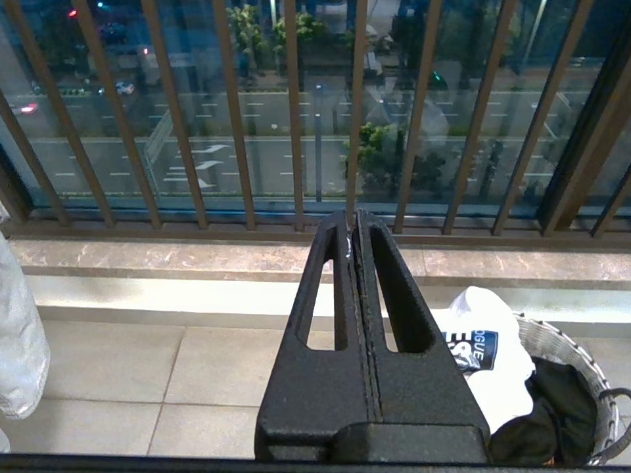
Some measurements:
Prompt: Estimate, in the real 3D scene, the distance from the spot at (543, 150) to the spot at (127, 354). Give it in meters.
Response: 1.224

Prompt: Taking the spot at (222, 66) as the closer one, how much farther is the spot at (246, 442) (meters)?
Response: 0.212

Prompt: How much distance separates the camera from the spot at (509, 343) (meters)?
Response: 0.789

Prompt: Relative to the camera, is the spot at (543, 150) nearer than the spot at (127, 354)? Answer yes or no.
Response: Yes.

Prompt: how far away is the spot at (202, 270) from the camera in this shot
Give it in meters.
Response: 1.104

